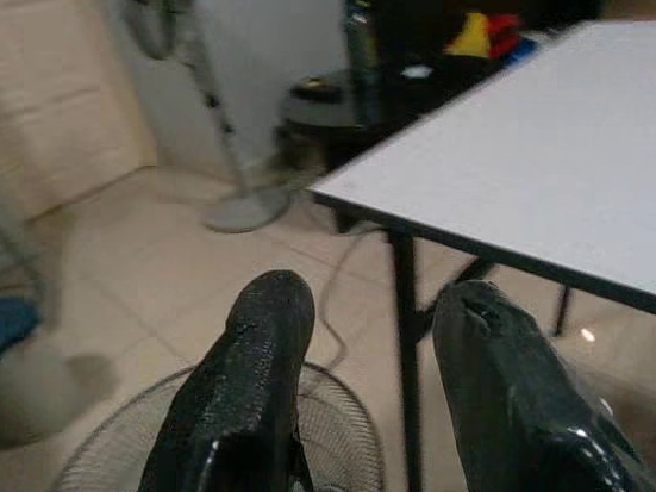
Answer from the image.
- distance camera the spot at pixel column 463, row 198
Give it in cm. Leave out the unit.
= 44.3
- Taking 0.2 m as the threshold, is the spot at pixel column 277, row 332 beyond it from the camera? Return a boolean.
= False
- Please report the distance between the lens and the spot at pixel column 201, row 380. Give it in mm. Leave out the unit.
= 65
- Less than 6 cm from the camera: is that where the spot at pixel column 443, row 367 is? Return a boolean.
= False
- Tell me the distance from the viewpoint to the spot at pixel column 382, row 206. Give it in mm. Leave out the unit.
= 456
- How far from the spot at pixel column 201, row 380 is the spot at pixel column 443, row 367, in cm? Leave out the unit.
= 4.9
